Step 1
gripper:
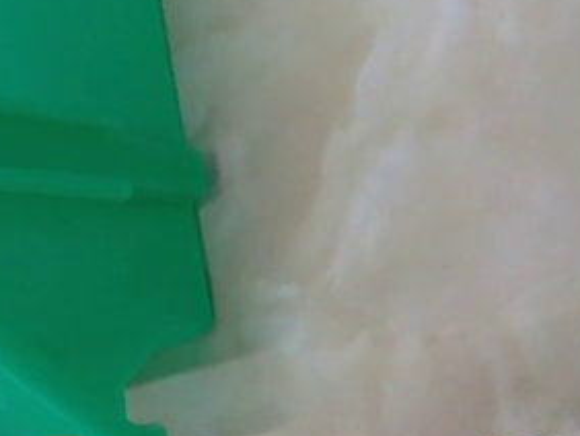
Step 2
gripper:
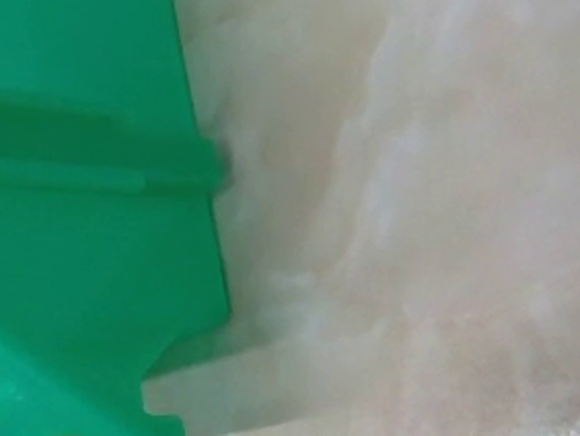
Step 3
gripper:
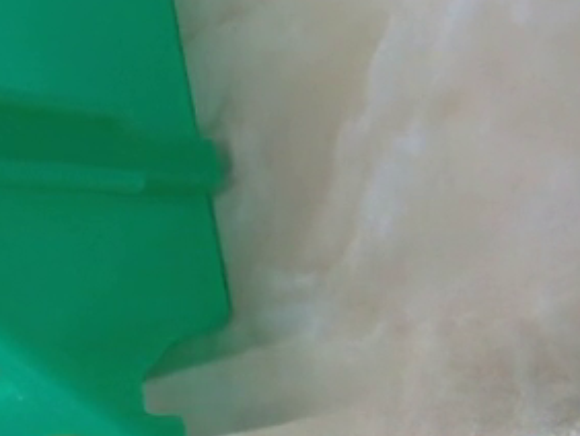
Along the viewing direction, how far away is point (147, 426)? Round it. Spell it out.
Fourteen centimetres
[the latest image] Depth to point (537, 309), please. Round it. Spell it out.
Twelve centimetres
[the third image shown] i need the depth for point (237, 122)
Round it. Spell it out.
Eighteen centimetres
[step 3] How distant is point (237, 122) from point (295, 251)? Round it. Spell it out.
Three centimetres
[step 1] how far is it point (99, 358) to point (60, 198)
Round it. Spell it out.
Three centimetres
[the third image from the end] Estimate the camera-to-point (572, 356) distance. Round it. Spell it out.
Eleven centimetres
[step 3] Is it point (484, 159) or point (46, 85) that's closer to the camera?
Point (484, 159)
